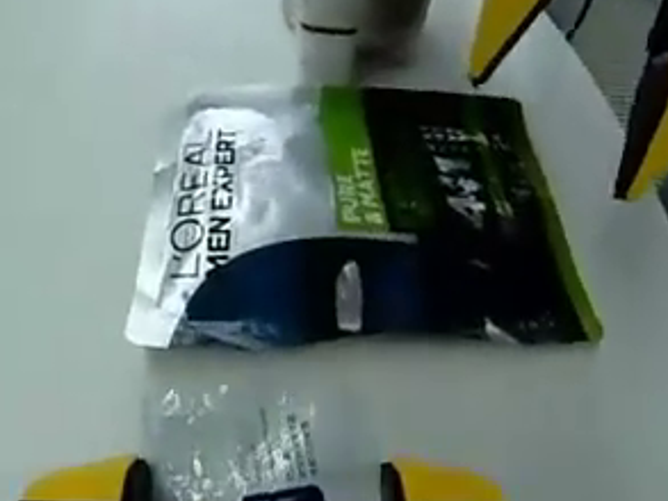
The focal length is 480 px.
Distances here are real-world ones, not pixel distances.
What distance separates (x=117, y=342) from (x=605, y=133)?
247 millimetres

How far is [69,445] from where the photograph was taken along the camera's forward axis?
0.115 m

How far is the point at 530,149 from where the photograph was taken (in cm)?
20.1

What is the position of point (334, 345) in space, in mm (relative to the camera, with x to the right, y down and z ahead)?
(0, 29, 145)

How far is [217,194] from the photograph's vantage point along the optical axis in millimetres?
163

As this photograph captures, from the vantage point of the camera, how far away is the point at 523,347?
0.504ft

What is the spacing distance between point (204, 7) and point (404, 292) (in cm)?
19.1

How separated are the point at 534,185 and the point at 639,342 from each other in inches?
3.07

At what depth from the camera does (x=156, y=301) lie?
13.9 centimetres

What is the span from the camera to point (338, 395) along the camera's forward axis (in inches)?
5.39

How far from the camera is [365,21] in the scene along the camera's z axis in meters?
0.179

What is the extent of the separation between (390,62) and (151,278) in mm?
154

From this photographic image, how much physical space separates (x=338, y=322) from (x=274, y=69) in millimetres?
126

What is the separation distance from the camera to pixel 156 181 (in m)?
0.167

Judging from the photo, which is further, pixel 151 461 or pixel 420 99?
pixel 420 99

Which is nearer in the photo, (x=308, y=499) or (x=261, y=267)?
(x=308, y=499)

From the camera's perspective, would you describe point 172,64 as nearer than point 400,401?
No

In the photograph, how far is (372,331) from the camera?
146mm

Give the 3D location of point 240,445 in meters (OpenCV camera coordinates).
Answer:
(-0.025, 0.054, 0.125)

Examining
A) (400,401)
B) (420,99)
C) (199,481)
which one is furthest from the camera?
(420,99)

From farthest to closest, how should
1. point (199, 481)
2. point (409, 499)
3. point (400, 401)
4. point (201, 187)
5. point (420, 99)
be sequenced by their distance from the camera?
point (420, 99) > point (201, 187) > point (400, 401) > point (199, 481) > point (409, 499)

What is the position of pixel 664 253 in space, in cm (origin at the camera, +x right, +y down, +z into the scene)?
(15.6, 0.2, 18.7)

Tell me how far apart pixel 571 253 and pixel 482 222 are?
0.041 meters
